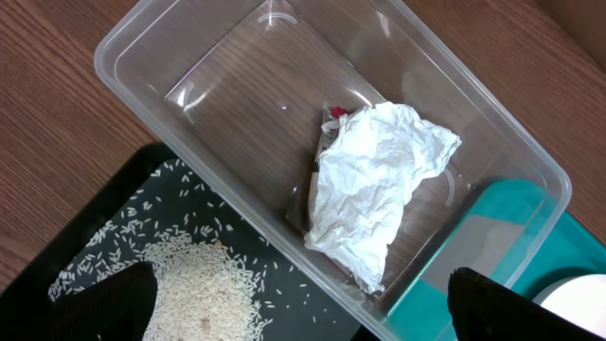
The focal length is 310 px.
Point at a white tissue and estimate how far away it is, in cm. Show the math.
Position in the image: (392, 150)
Edges: (319, 163), (403, 207)
Span in pixels = sqrt((403 - 319)^2 + (207 - 163)^2) = 95 px
Real span ≈ 7.9 cm
Distance = focal length * real span / span in pixels = 310 * 7.9 / 95 = 25.8 cm
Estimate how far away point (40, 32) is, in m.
0.28
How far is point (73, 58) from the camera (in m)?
0.28
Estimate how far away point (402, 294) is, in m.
0.30
